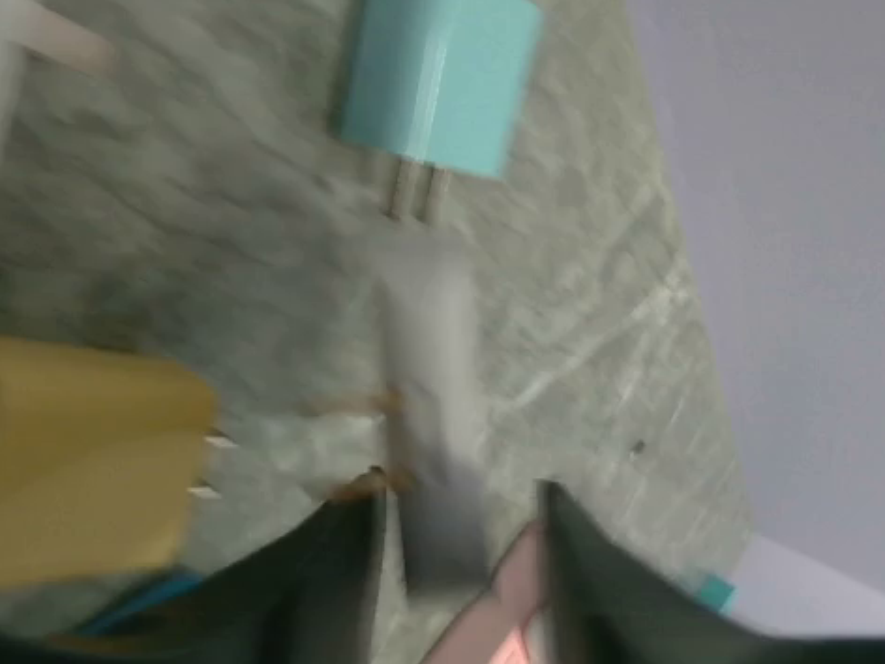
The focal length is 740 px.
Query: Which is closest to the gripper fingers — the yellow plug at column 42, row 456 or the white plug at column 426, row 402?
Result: white plug
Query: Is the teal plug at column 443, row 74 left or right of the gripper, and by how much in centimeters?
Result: left: 0.5
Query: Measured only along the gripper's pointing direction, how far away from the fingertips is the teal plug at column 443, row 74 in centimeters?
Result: 7.8
